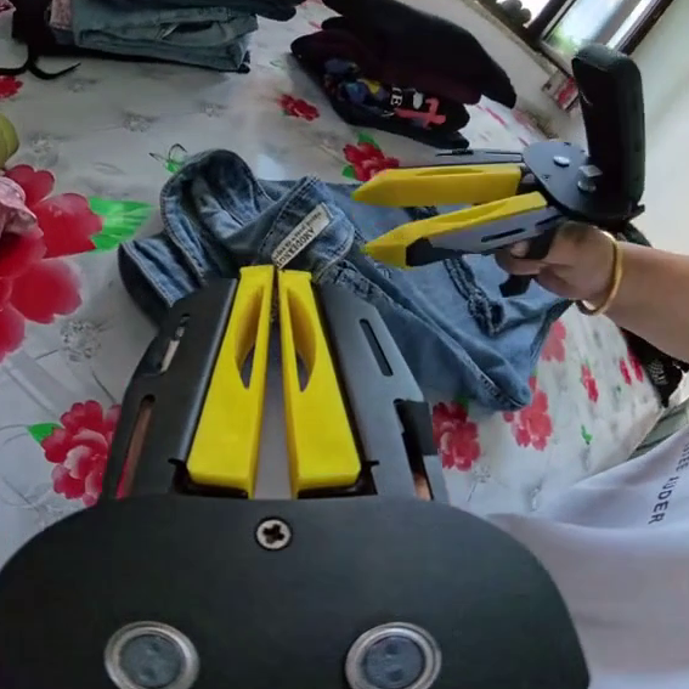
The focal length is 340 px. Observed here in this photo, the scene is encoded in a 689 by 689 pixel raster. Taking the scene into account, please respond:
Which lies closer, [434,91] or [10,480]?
[10,480]

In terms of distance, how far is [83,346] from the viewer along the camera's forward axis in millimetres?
197

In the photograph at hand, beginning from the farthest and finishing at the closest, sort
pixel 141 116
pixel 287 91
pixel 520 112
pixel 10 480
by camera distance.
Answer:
1. pixel 520 112
2. pixel 287 91
3. pixel 141 116
4. pixel 10 480

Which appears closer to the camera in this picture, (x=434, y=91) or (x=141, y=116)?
(x=141, y=116)

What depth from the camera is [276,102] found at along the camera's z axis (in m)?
0.431

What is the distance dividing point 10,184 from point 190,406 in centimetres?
27.2

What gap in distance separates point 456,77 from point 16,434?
0.752 m

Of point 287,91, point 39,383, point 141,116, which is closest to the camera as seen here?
point 39,383

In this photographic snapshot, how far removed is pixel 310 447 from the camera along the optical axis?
0.072 meters

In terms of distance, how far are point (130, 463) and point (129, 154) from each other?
13.44 inches

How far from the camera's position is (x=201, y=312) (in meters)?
0.092

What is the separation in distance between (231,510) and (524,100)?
2602 mm

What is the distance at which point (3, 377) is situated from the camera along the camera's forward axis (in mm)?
157

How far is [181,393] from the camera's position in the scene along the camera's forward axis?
0.074 metres

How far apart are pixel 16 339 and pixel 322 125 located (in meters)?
0.501

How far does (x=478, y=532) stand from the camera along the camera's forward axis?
0.190 feet

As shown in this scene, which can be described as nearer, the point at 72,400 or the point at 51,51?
the point at 72,400

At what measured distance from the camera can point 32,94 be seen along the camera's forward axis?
0.692 feet

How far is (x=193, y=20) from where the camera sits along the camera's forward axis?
28.7cm

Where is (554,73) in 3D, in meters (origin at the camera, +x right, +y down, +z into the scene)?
(1.487, -1.610, 1.555)

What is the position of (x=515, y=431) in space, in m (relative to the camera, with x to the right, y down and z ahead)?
(0.215, 0.115, 0.407)

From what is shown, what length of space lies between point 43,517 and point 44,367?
0.335 ft

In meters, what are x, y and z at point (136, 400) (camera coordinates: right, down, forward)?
(-0.047, 0.015, 0.070)
